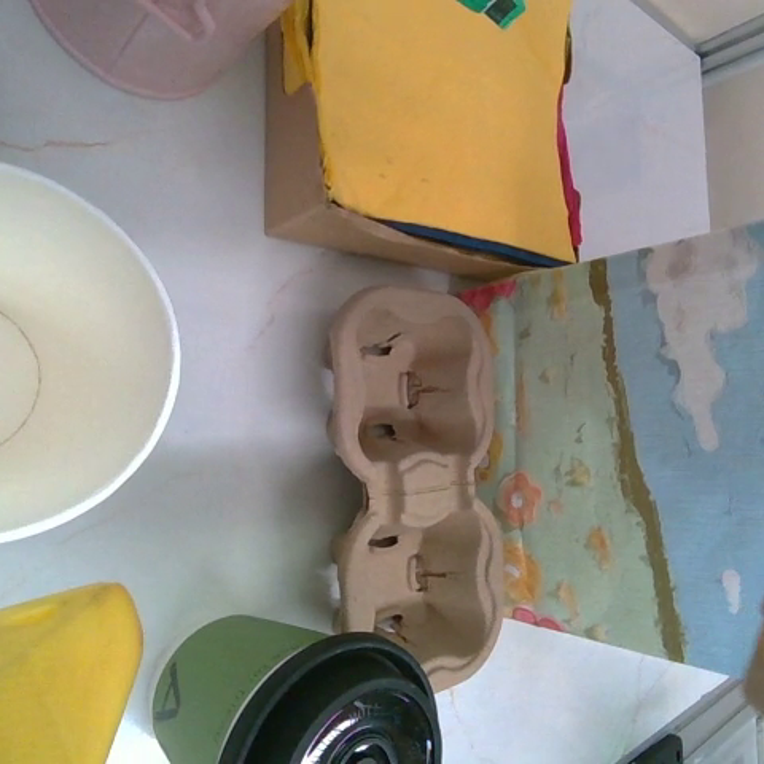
What's the left/right, up/down, in/out move that gets the jaws onto the coffee? Report lengths in cm. -> Left 4.6 cm / down 10.9 cm / forward 6.6 cm.
Which direction, left or right, aligns the end effector with the lidless cup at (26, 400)? -> Left.
Estimate how far from the lens the lidless cup is. Report lengths in cm. -> 23.6 cm.
